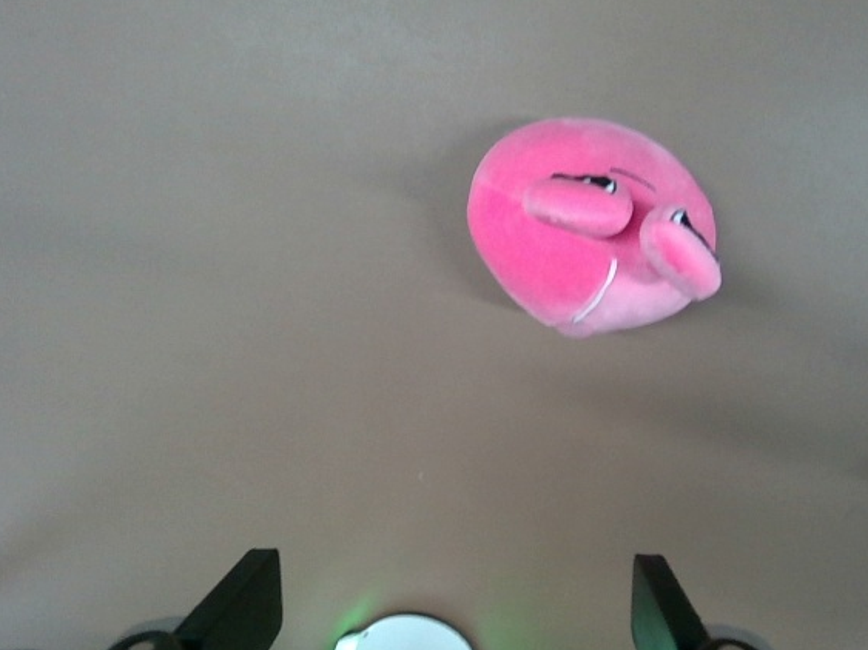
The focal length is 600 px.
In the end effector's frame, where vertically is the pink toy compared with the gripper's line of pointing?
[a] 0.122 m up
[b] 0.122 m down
[a] 0.122 m up
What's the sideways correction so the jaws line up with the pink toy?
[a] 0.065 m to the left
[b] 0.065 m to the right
[b] 0.065 m to the right
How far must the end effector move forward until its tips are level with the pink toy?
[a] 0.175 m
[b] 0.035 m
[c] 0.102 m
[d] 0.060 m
[a] 0.175 m
